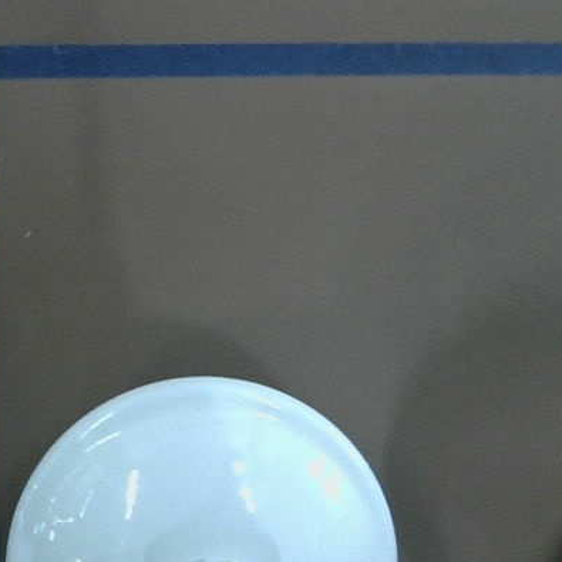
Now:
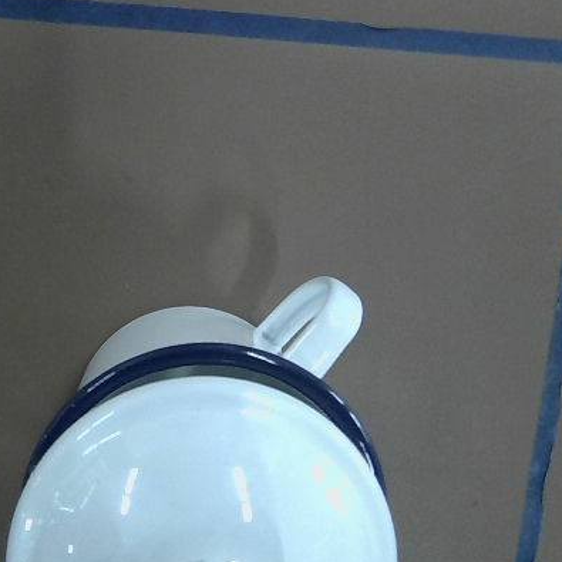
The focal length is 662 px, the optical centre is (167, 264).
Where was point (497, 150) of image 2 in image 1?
out of view
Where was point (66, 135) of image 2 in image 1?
[549, 225]
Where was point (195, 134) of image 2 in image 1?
out of view
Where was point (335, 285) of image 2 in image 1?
out of view
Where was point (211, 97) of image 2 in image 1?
out of view
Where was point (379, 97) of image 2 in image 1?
out of view
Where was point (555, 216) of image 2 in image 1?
out of view
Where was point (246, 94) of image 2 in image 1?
out of view
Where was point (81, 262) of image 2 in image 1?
out of view
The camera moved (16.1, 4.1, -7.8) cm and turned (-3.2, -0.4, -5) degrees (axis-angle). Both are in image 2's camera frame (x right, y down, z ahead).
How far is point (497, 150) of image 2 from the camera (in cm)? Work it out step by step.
Same point in image 1: out of view, so can't triangulate
Depth ≈ 28.2 cm
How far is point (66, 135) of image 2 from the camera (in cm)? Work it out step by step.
Same point in image 1: (549, 225)
Lens distortion: small
Without the rotation = (549, 225) rotated by (3.2, 0.4, 5) degrees = (560, 222)
Disparity in x = 560 - 66 = 494 px
Pixels from centre = 560 - 167 = 393 px
Depth = (focal length * move right - pixels from centre * move ahead) / disparity = (662 * 16.1 - 393 * (-7.8)) / 494 = (10658.2 - (-3065.4)) / 494 = 13723.6 / 494 = 27.8 cm
